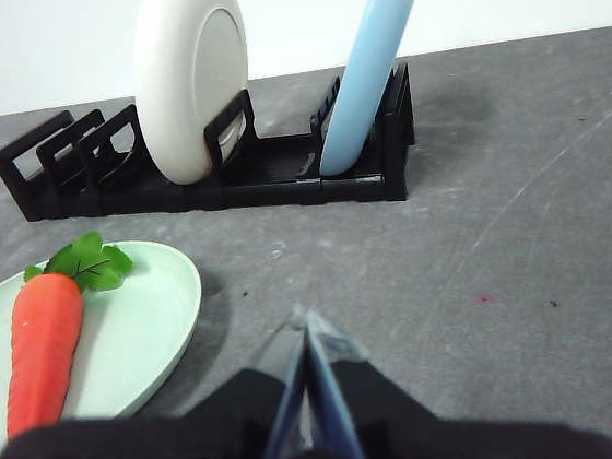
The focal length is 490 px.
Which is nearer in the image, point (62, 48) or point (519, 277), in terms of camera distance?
point (519, 277)

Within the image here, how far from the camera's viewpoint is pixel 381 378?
0.09 metres

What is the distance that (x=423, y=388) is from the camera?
0.25m

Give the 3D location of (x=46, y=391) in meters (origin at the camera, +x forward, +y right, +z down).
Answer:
(0.275, -0.144, 0.090)

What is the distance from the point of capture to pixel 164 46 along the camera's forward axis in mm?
362

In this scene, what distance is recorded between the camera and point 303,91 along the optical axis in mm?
688

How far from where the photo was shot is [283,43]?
2.420ft

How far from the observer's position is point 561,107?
1.557 ft

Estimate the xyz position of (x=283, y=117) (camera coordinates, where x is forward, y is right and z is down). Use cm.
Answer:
(61.8, -2.8, -14.1)

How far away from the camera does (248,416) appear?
79 millimetres

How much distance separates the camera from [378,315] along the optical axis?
0.30 meters

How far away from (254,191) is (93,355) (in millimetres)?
188

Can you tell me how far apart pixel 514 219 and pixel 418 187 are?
3.43 inches

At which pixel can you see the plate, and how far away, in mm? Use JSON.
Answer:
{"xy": [134, 327], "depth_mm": 340}

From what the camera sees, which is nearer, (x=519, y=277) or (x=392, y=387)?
(x=392, y=387)

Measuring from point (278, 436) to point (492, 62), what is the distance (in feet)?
2.08

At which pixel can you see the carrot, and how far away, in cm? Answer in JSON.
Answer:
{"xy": [45, 345], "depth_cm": 29.7}

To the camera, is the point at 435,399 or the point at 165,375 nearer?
the point at 435,399

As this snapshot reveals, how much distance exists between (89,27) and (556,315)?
2.634 ft
